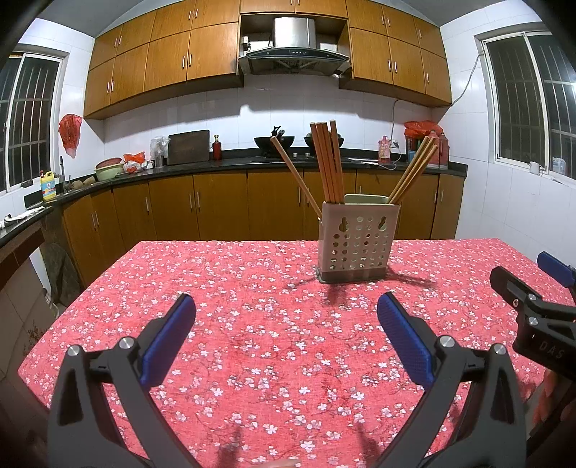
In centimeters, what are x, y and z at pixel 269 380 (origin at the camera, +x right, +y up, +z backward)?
(-1.8, -15.6, -19.9)

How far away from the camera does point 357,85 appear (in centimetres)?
157.9

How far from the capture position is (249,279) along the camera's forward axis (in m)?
0.39

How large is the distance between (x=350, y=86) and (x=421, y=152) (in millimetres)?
1870

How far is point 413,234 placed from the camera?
5.545 feet

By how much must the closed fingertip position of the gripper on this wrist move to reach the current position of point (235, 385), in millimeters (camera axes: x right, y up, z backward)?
(-55, -125, -60)

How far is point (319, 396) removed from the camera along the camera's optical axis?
7.07 inches

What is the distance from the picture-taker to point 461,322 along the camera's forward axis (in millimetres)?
246

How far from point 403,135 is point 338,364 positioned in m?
2.37

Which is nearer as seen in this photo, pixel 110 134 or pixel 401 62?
pixel 401 62

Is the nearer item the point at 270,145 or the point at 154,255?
the point at 154,255

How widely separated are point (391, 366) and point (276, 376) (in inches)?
5.30

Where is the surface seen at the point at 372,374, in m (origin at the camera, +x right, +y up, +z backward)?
(0.095, -0.157, -0.199)

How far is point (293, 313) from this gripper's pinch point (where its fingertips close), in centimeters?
19.5

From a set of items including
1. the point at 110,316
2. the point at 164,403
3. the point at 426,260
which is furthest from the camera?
the point at 426,260

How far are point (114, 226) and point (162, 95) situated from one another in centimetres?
123.0

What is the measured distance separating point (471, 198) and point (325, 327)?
6.821 feet

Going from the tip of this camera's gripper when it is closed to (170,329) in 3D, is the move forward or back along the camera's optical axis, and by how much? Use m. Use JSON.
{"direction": "back", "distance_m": 0.051}

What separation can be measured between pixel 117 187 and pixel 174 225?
608mm

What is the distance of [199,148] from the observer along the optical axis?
1.79 meters

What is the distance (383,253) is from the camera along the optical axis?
1.204ft

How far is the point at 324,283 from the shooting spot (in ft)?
1.24

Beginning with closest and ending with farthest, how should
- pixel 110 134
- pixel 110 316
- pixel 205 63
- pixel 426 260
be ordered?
pixel 110 316 < pixel 426 260 < pixel 205 63 < pixel 110 134

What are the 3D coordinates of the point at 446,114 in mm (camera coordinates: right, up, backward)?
(1651, 1247, -1585)

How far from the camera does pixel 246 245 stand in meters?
0.52

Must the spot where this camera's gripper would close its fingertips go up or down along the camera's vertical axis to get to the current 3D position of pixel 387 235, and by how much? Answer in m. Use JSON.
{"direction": "up", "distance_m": 0.033}

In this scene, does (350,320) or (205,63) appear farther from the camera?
(205,63)
